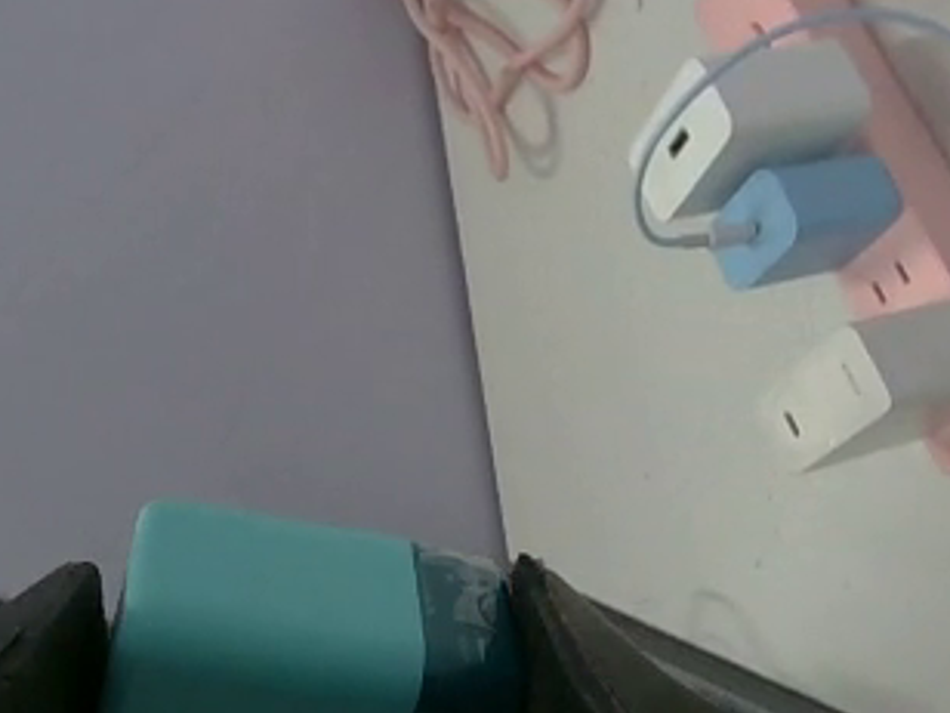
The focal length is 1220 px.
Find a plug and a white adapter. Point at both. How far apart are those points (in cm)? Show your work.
Plug: pixel (806, 220), depth ≈ 37.2 cm
White adapter: pixel (874, 384), depth ≈ 33.7 cm
Offset across the image ≈ 5.2 cm
Depth offset = 37.2 − 33.7 = 3.5 cm
Straight-line distance = √(offset across the image² + depth offset²) = √(5.2² + 3.5²) = 6.3 cm
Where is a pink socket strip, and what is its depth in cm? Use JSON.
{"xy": [936, 254], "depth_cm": 37.6}
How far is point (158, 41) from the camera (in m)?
0.690
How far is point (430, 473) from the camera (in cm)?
77.7
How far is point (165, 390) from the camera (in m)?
0.713
